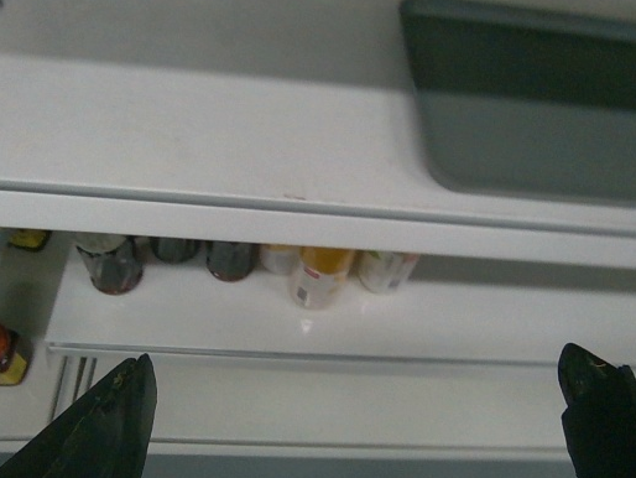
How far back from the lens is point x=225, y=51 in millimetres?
420
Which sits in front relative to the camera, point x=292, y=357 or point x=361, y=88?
point x=361, y=88
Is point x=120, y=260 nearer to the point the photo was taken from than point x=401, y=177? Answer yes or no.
No.
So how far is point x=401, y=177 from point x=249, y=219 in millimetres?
114
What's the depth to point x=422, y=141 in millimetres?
389
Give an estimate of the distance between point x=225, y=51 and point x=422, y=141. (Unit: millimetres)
180
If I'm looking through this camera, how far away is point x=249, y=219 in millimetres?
343
